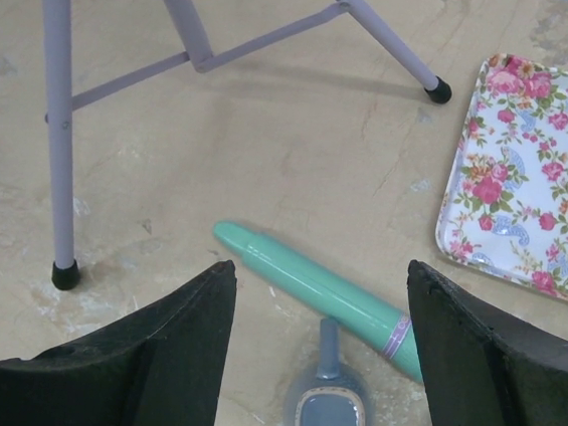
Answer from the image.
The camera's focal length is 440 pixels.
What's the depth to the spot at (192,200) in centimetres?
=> 40.0cm
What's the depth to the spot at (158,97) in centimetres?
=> 43.4cm
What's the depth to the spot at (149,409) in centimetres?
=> 7.8cm
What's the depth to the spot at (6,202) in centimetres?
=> 41.5cm
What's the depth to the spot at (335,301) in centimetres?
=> 33.0cm
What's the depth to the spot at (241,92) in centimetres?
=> 42.8cm
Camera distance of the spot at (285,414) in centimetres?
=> 30.8cm
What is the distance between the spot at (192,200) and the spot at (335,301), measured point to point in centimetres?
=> 16.0cm
